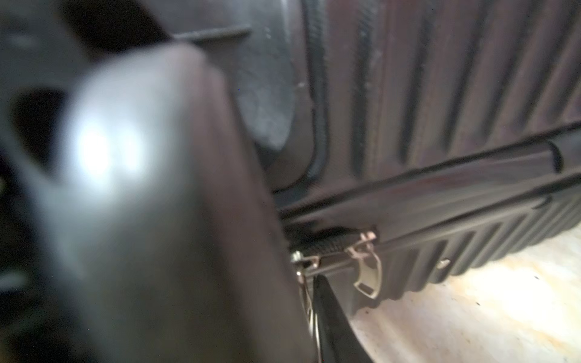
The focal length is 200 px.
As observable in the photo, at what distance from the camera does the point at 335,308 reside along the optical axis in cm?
7.6

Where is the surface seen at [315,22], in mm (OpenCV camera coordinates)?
(7, -39, 54)

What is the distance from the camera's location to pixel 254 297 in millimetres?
85

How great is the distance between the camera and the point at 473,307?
0.161 meters

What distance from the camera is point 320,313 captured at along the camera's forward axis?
0.248 feet

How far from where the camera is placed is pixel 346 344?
0.063 meters

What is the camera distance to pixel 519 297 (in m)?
0.159

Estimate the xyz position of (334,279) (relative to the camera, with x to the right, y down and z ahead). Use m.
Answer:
(0.024, 0.051, 0.110)

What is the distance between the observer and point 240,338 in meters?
0.082

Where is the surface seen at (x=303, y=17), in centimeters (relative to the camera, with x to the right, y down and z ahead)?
(0.4, -4.0, 5.4)

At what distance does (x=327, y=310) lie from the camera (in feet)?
0.245

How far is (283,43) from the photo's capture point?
5.7 centimetres
